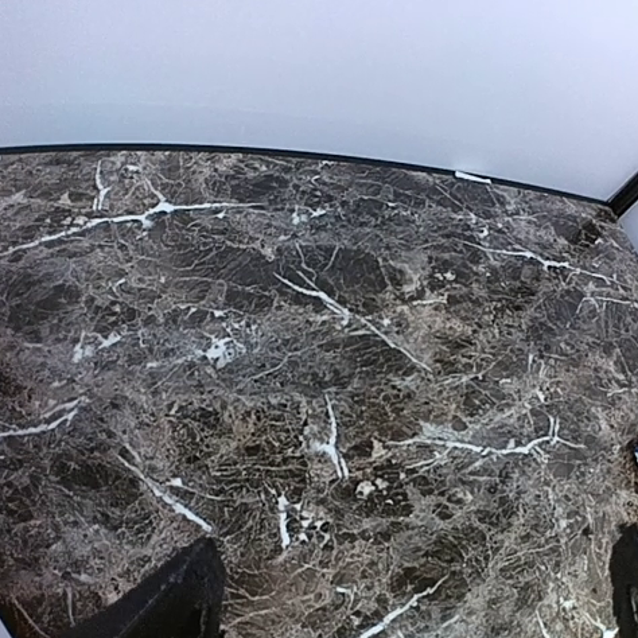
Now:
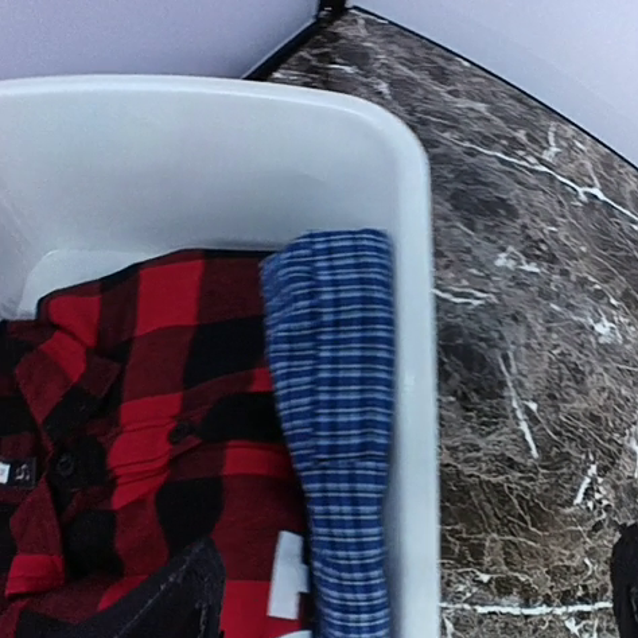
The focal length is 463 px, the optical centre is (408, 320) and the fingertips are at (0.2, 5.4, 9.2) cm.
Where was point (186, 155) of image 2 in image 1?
out of view
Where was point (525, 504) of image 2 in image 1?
[230, 580]
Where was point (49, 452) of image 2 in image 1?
out of view
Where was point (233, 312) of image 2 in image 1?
out of view
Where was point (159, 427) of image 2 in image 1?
out of view
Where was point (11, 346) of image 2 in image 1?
out of view
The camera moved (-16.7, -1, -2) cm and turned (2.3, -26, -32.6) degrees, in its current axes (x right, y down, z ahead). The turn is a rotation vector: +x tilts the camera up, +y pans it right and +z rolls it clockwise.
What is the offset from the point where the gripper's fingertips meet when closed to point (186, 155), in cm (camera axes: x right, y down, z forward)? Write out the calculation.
Match in image 1: out of view, so can't triangulate
Depth by eye: about 21.1 cm
Right of the camera: about -11.5 cm
Down from the camera: about -8.6 cm
From the fingertips = (right, down, depth) - fingertips = (-11.5, -8.6, 21.1) - (0.2, 5.4, 9.2) = (-11.7, -14.0, 11.9) cm
Would closing now pinch that exact spot? no
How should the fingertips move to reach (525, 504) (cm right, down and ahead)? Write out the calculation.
Match in image 1: (230, 580)
Lens distortion: too large to triangulate
Depth by eye: about 32.6 cm
Right of the camera: about 8.9 cm
Down from the camera: about 14.0 cm
From the fingertips = (right, down, depth) - fingertips = (8.9, 14.0, 32.6) - (0.2, 5.4, 9.2) = (8.7, 8.6, 23.4) cm
Would closing now pinch that exact spot? no
